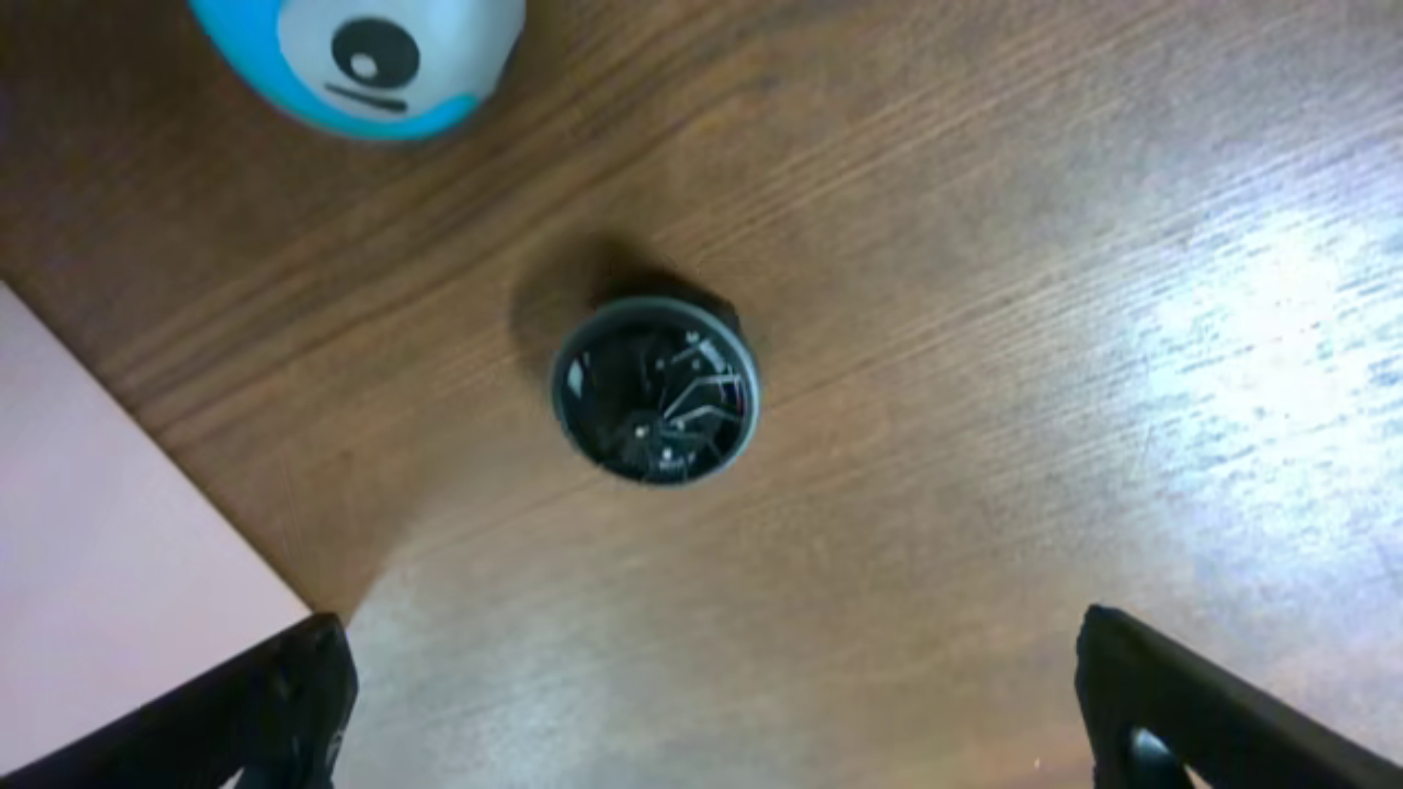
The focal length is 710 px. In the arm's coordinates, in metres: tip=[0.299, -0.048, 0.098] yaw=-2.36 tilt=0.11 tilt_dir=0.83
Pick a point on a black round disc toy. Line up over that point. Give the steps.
Black round disc toy: pixel (654, 375)
Where the gripper would land: (736, 388)
Error right in the image ≈ -0.020 m
Error up in the image ≈ 0.003 m
Image right, in the arm's axes = (cos(yaw), sin(yaw)) = (cos(-2.36), sin(-2.36)) = (-0.710, -0.704)
Image up, in the arm's axes = (-sin(yaw), cos(yaw)) = (0.704, -0.710)
Move = error right * image right + error up * image up = -0.020 * (-0.710, -0.704) + 0.003 * (0.704, -0.710) = (0.016, 0.012) m
Target = tip + move = (0.299, -0.048) + (0.016, 0.012) = (0.315, -0.036) m
Distance to move = sqrt(0.016^2 + 0.012^2) = 0.02000 m
Lined up before the move (within 0.02 m)? 0.02000 >= 0.02, so no
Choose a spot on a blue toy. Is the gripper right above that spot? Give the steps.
Blue toy: pixel (378, 66)
Where the gripper would land: (736, 388)
Error right in the image ≈ -0.062 m
Error up in the image ≈ 0.071 m
Image right, in the arm's axes = (cos(yaw), sin(yaw)) = (cos(-2.36), sin(-2.36)) = (-0.710, -0.704)
Image up, in the arm's axes = (-sin(yaw), cos(yaw)) = (0.704, -0.710)
Move = error right * image right + error up * image up = -0.062 * (-0.710, -0.704) + 0.071 * (0.704, -0.710) = (0.094, -0.007) m
Target = tip + move = (0.299, -0.048) + (0.094, -0.007) = (0.393, -0.055) m
Distance to move = sqrt(0.094^2 + (-0.007)^2) = 0.094 m
Lined up (within 0.02 m)? 0.094 >= 0.02, so no
